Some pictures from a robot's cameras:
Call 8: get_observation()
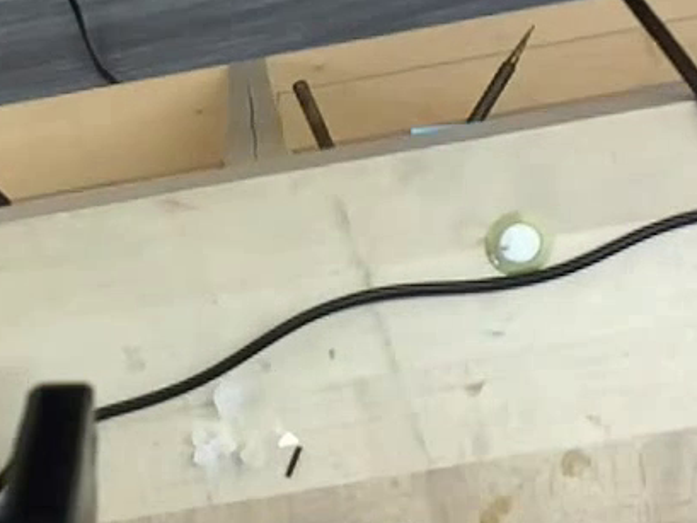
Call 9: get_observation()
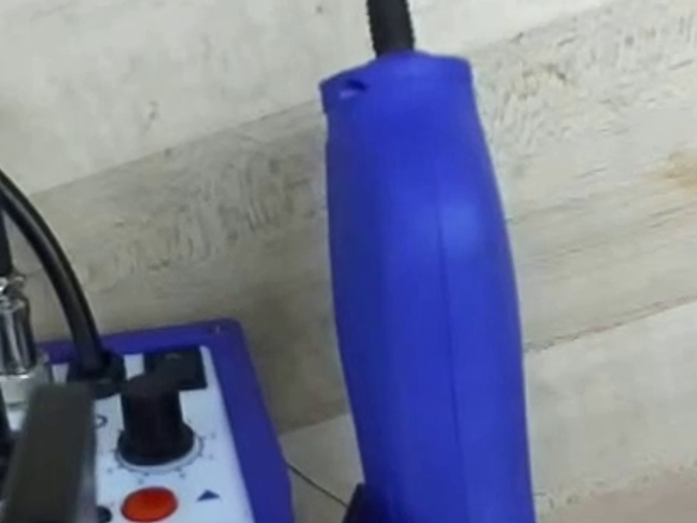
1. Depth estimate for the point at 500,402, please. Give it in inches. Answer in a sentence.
The range from the camera to the point at 500,402 is 10.2 inches.
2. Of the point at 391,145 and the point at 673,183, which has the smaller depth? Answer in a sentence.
In the comparison between the point at 391,145 and the point at 673,183, the closer to the camera is the point at 391,145.
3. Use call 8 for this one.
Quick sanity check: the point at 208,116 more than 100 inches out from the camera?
nope
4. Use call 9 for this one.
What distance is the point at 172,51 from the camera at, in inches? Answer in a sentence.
The z-distance from the camera to the point at 172,51 is 12.5 inches.
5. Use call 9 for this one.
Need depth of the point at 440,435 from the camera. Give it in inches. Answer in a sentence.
Looking through the camera, the point at 440,435 is about 10.1 inches away.
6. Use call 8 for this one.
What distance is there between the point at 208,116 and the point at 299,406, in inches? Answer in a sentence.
The point at 208,116 and the point at 299,406 sit about 33.4 inches from each other.
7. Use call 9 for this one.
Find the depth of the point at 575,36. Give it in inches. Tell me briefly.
The scene depth at the point at 575,36 is 13.2 inches.
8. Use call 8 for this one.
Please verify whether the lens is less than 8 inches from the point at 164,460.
nope
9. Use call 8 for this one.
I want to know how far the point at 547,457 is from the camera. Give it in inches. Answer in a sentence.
The range from the camera to the point at 547,457 is 21.3 inches.
